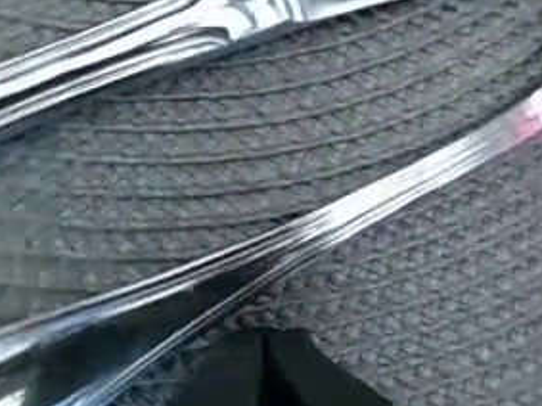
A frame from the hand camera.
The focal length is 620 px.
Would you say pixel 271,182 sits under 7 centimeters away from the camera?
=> no
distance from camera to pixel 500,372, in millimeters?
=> 110 millimeters
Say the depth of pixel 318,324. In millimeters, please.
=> 105 millimeters
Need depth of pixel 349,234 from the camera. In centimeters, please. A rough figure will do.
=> 10 centimeters
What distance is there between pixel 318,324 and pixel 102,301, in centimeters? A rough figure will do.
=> 4 centimeters
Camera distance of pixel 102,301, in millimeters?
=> 97 millimeters
